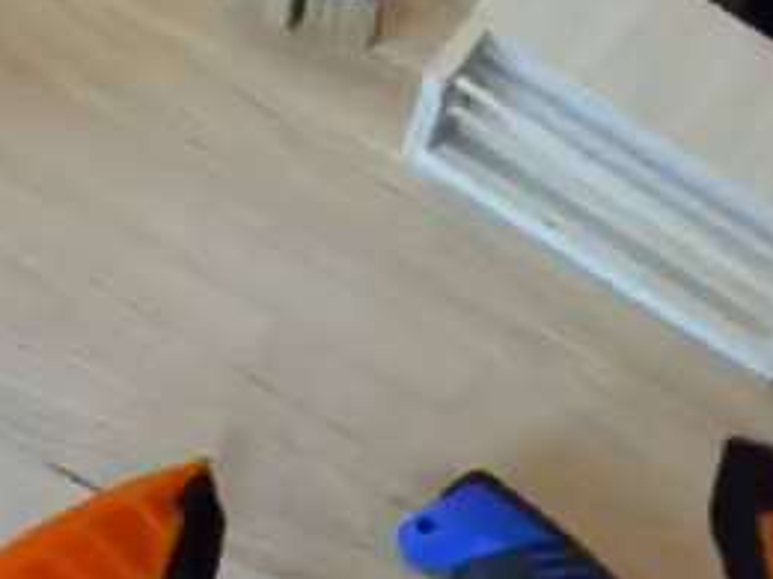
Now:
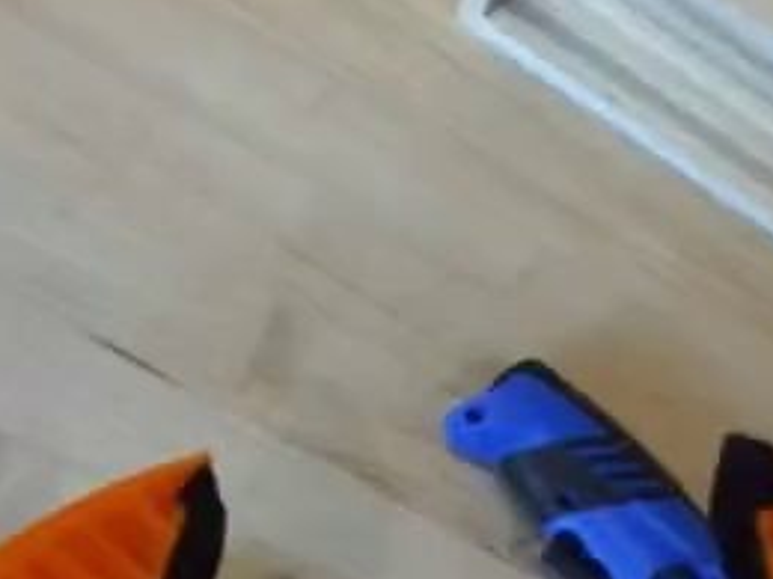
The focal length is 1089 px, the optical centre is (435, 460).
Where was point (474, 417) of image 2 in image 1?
[425, 527]
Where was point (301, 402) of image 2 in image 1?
[256, 522]
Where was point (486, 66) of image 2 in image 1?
[430, 197]
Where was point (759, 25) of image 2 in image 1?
[680, 153]
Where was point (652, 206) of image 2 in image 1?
[590, 322]
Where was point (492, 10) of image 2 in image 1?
[434, 145]
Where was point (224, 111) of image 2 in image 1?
[179, 247]
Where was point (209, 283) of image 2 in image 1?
[165, 410]
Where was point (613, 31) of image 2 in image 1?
[546, 162]
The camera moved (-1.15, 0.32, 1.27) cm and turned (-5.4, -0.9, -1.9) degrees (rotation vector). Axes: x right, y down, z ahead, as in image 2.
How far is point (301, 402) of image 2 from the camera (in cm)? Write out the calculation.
In image 1: (256, 522)
Lens distortion: small
Without the rotation = (256, 522) rotated by (5.4, 0.9, 1.9) degrees = (273, 414)
Disparity in x = 273 - 301 = -28 px
Pixels from centre = 273 - 435 = -162 px
Depth = (focal length * move right - pixels from centre * move ahead) / disparity = (1089 * (-1.15) - (-162) * 1.27) / (-28) = (-1252.35 - (-205.74)) / (-28) = -1046.61 / (-28) = 37.4 cm
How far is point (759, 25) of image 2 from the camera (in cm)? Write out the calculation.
In image 1: (680, 153)
Lens distortion: small
Without the rotation = (680, 153) rotated by (5.4, 0.9, 1.9) degrees = (718, 46)
Disparity in x = 718 - 759 = -41 px
Pixels from centre = 718 - 435 = 283 px
Depth = (focal length * move right - pixels from centre * move ahead) / disparity = (1089 * (-1.15) - 283 * 1.27) / (-41) = (-1252.35 - 359.41) / (-41) = -1611.76 / (-41) = 39.3 cm
